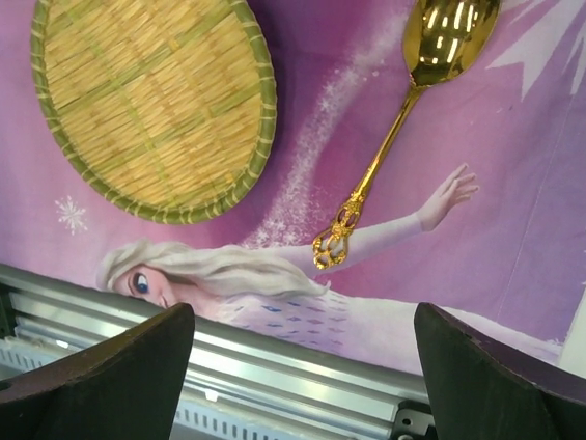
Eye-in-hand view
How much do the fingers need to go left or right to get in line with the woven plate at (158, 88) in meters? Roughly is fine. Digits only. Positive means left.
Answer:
0.10
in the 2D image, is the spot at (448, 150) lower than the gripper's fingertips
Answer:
no
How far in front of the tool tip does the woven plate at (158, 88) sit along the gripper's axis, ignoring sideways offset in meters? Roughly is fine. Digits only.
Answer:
0.18
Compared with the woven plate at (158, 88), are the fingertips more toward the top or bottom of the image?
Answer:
bottom
